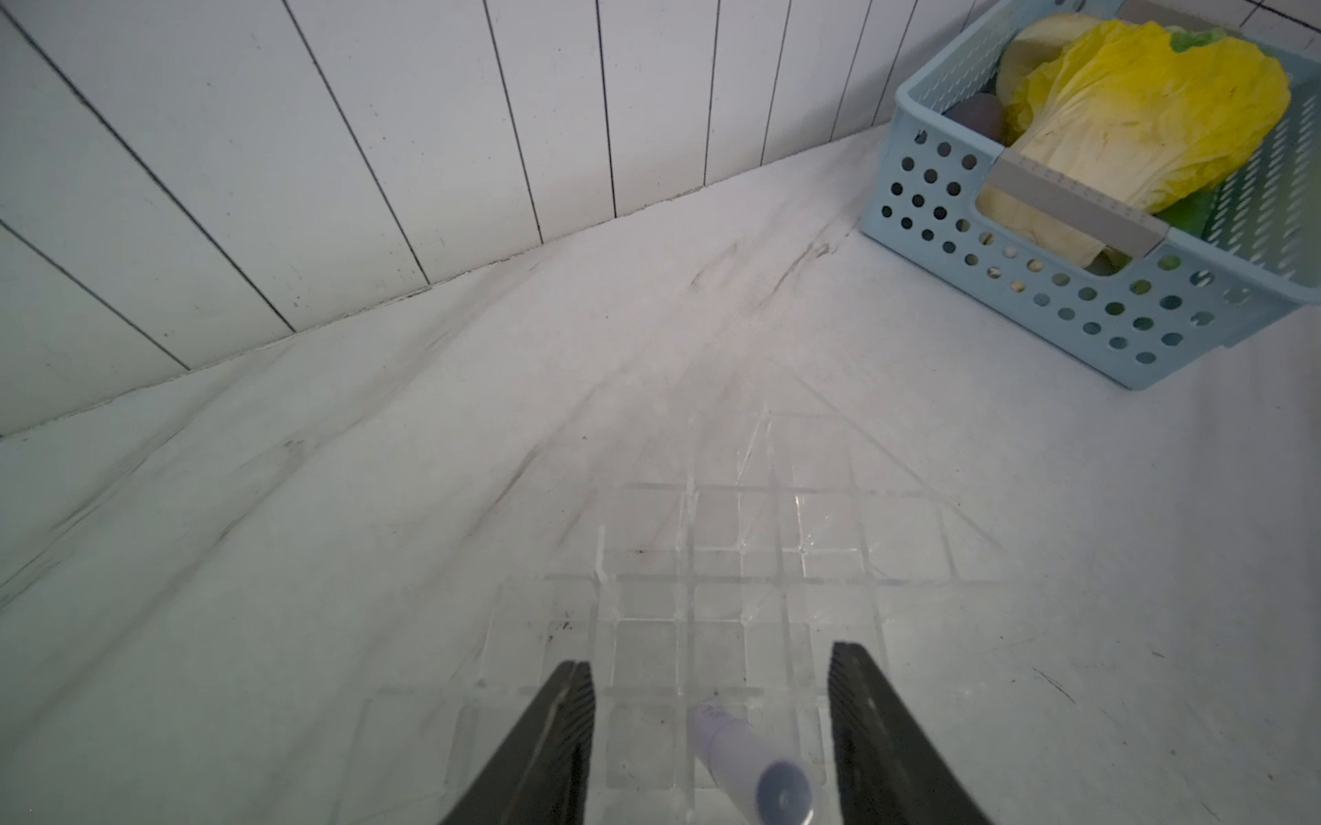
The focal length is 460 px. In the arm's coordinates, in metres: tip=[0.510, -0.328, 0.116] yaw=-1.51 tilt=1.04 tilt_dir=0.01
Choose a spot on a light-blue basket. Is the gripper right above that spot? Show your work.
Light-blue basket: at (1194, 293)
Spot straight below the gripper: (661, 701)
Error right in the picture: about 0.235 m
Error up in the picture: about 0.149 m
Picture right, in the arm's axes = (cos(yaw), sin(yaw)) = (cos(-1.51), sin(-1.51)) = (0.061, -0.998)
Picture up, in the arm's axes = (-sin(yaw), cos(yaw)) = (0.998, 0.061)
Move = error right * picture right + error up * picture up = 0.235 * (0.061, -0.998) + 0.149 * (0.998, 0.061) = (0.163, -0.225) m
New position = tip + move = (0.510, -0.328) + (0.163, -0.225) = (0.673, -0.553) m
Distance to move = sqrt(0.163^2 + (-0.225)^2) = 0.278 m
Lined up (within 0.02 m)? 0.278 >= 0.02, so no
